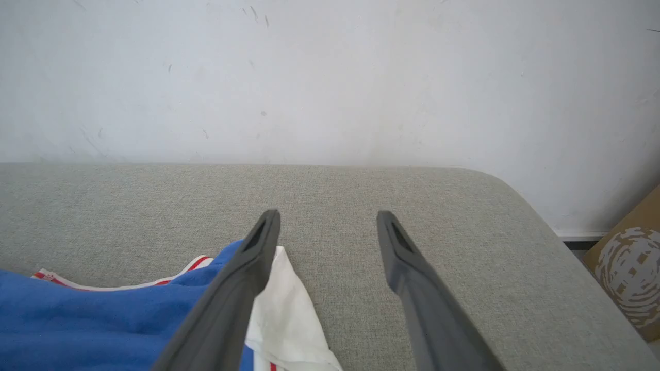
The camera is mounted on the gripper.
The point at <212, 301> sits 67 mm from the camera.
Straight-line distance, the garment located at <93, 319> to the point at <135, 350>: 40 mm.
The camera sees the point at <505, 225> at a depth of 331 mm.
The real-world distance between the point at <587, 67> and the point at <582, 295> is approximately 399 mm.
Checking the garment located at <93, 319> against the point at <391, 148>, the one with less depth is the garment located at <93, 319>.
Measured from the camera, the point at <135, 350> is 161 mm away.
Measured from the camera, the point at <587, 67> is 416 mm away.
